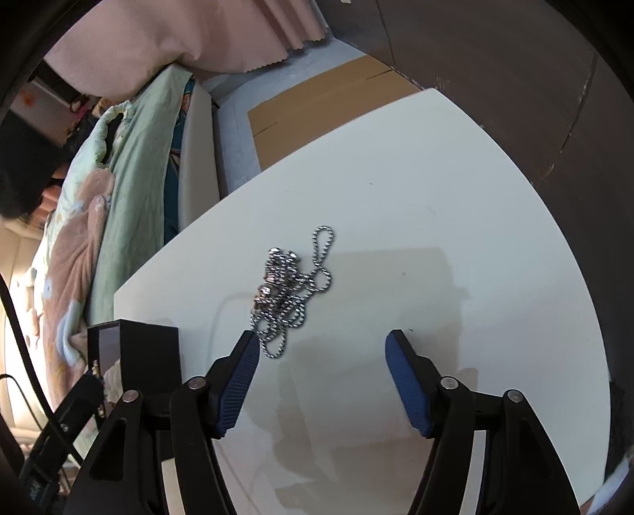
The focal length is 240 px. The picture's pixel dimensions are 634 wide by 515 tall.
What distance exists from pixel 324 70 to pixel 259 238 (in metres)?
1.169

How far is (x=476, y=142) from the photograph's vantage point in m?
0.121

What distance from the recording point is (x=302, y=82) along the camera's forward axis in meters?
0.889

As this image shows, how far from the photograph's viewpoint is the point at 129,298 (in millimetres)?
225

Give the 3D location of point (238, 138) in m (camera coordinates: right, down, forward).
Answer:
(-0.365, -0.597, 0.925)

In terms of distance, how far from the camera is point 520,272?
99 millimetres

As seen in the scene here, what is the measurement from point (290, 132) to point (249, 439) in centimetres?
93.4

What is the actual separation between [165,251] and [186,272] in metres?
0.049

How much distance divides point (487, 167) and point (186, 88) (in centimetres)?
122.7

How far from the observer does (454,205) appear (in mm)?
122

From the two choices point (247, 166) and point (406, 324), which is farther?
point (247, 166)

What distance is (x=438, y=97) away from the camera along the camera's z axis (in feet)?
0.453

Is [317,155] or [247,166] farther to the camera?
[247,166]

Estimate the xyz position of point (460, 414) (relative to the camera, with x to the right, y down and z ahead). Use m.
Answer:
(0.043, 0.044, 0.057)

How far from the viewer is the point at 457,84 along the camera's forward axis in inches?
17.74

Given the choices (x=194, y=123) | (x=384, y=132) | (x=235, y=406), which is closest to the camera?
(x=235, y=406)

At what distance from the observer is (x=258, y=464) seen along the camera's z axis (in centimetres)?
12.7
